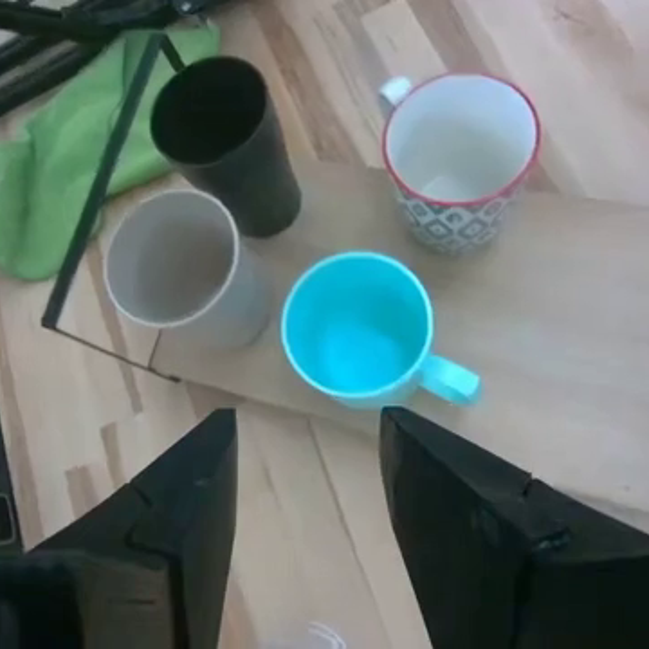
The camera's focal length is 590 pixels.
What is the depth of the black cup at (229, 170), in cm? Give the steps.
Real size ≈ 12.6 cm
Edges: (192, 65), (253, 235)
Size in pixels = √((253 − 192)² + (235 − 65)²) = 181 px
Distance = focal length × real size ÷ size in pixels = 590 × 12.6 ÷ 181 = 41.1 cm
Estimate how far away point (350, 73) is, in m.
0.53
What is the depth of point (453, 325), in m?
0.41
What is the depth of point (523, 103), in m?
0.32
